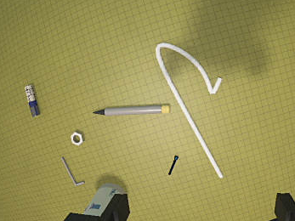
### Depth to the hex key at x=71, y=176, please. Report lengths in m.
Roughly 0.39 meters.

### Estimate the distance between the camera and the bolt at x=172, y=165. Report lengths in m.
It's about 0.36 meters away.

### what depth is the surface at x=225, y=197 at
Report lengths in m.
Approximately 0.36 meters.

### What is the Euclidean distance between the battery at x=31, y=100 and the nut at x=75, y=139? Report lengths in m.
Estimated: 0.10 meters.

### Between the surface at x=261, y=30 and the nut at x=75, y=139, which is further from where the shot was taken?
The nut at x=75, y=139 sits farther back.

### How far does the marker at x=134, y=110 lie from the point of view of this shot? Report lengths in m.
I'd say 0.35 meters.

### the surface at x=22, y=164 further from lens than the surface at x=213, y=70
Yes

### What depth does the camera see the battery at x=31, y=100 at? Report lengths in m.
Approximately 0.37 meters.

